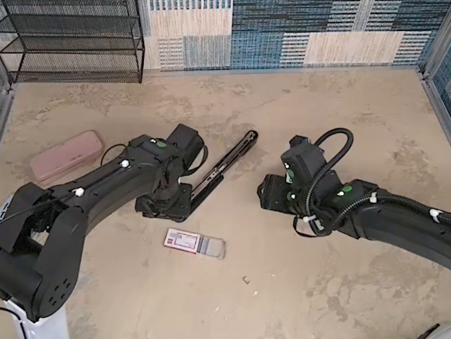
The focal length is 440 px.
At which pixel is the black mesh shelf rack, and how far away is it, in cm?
(52, 16), 112.5 cm
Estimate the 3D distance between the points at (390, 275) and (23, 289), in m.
0.71
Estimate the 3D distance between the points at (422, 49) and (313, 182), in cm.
76.4
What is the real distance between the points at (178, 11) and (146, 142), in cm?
54.1
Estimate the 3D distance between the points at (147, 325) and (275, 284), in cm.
25.6
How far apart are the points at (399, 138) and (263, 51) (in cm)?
42.2
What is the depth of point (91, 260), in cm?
90.6
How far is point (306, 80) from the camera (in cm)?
123.1
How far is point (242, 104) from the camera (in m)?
1.18
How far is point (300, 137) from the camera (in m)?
0.86
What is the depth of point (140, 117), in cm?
116.5
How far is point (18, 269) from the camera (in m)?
0.49
